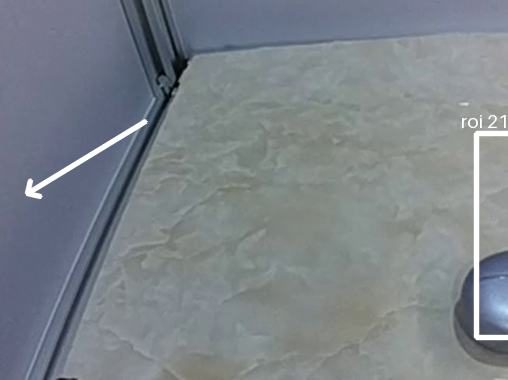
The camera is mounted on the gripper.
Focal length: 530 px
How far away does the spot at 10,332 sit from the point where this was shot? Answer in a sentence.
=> Its depth is about 281 mm.
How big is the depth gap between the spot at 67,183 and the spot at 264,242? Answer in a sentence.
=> My estimate is 71 mm.
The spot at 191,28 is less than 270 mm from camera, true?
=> no
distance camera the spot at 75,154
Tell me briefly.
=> Depth: 364 mm.
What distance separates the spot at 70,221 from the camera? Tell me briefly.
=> 351 mm from the camera.
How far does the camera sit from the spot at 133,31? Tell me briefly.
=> Estimated at 446 mm.
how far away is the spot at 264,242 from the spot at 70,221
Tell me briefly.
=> About 149 mm.
